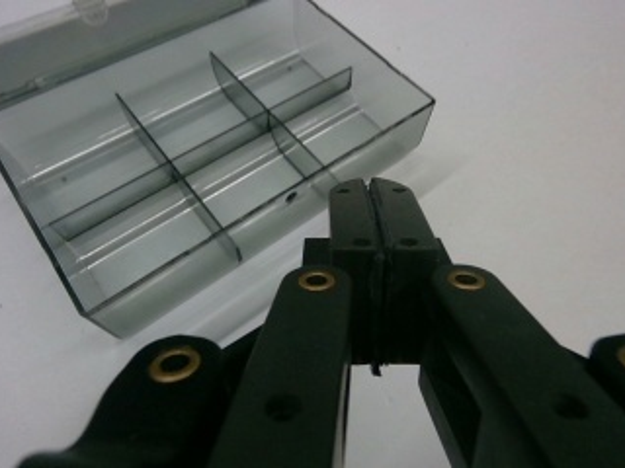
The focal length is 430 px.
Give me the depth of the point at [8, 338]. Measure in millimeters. Approx. 199 millimeters.
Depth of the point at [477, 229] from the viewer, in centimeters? Approx. 22.6 centimeters.
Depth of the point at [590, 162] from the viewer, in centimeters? Approx. 24.9 centimeters.
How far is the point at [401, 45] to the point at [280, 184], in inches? Approx. 6.0 inches.
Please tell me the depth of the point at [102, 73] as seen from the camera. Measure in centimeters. Approx. 23.0 centimeters.
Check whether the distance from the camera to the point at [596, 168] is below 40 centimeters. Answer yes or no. Yes.
